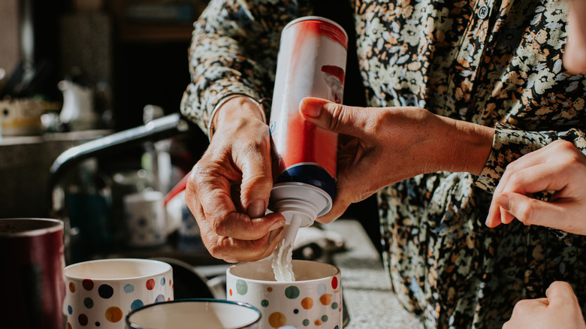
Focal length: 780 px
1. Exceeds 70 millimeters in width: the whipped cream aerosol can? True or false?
False
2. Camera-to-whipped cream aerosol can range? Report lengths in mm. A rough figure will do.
Roughly 644 millimeters from the viewpoint.
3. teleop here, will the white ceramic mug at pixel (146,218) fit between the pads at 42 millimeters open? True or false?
False
